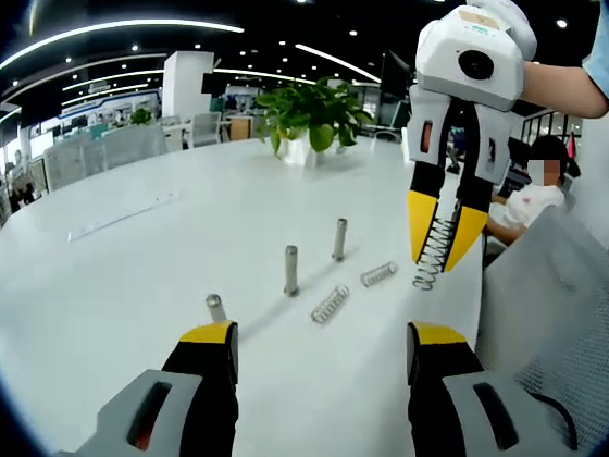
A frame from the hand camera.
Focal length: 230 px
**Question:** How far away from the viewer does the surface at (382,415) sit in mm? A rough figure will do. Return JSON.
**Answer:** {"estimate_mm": 124}

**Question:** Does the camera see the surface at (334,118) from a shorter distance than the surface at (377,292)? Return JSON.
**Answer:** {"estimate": false}

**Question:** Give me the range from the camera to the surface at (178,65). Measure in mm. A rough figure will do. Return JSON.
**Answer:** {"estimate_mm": 3444}

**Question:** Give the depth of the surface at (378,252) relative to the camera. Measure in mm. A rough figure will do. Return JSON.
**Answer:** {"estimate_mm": 321}

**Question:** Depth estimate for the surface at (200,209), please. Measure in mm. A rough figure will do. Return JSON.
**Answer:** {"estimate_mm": 409}

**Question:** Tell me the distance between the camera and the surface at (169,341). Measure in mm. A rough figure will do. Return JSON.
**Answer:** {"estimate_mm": 169}

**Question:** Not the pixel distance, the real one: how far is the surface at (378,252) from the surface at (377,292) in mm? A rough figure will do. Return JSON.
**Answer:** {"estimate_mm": 84}

